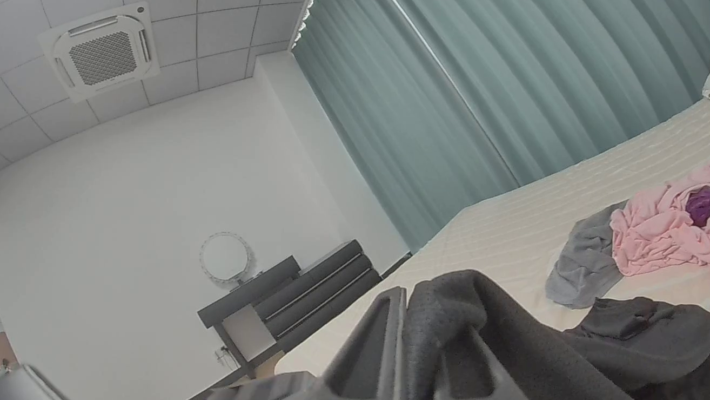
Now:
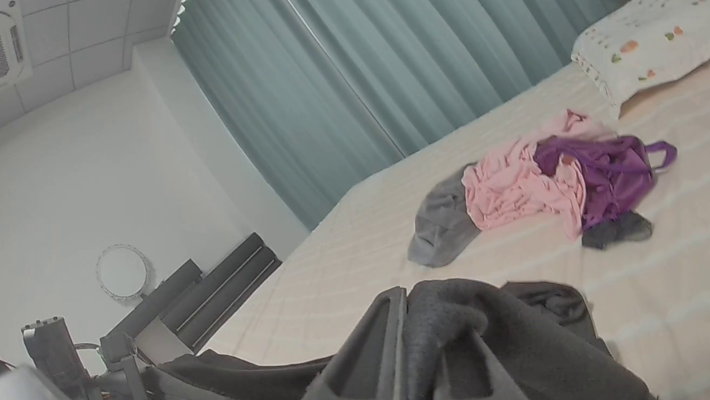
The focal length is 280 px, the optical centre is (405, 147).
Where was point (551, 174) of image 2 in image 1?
[702, 225]
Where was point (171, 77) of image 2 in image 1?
[291, 87]
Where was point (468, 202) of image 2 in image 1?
[615, 246]
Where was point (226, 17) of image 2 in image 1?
[346, 36]
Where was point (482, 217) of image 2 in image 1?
[627, 262]
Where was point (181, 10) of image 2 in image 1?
[303, 27]
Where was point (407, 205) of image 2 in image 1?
[535, 238]
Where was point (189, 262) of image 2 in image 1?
[290, 258]
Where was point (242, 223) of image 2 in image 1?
[345, 229]
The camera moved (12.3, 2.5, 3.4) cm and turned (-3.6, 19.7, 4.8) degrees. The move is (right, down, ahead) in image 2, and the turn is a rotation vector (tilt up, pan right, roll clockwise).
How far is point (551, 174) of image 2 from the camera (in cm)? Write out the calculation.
In image 1: (702, 225)
Lens distortion: too large to triangulate
Depth ≈ 44.7 cm
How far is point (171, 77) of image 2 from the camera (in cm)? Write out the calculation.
In image 1: (291, 87)
Lens distortion: too large to triangulate
Depth ≈ 236.6 cm
